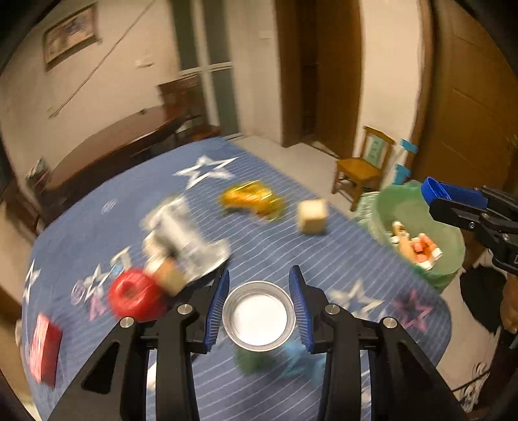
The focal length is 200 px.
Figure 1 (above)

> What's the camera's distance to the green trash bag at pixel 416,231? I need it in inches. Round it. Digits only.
16
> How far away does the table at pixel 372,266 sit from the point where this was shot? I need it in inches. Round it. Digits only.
10
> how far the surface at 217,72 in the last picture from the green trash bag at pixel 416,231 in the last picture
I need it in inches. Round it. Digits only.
93
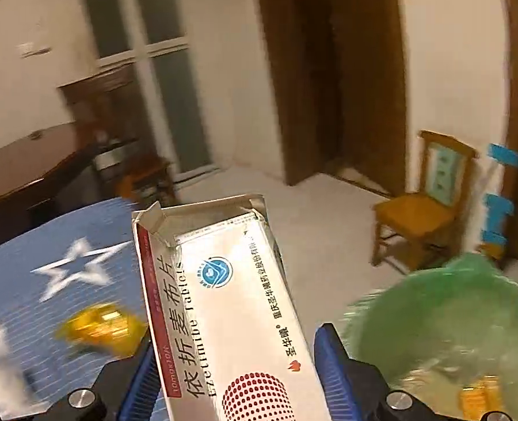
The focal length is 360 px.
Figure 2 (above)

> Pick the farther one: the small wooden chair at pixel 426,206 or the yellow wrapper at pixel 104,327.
small wooden chair
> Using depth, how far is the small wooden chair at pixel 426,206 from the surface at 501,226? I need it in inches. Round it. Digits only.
12
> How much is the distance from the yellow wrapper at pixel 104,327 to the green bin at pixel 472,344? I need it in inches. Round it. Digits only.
16
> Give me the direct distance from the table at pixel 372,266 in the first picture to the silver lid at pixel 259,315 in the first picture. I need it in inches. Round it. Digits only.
9
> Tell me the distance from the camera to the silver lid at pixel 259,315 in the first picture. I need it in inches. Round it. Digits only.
4
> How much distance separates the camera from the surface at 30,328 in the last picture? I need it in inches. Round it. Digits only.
14
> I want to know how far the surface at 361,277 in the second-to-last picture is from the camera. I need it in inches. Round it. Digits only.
10
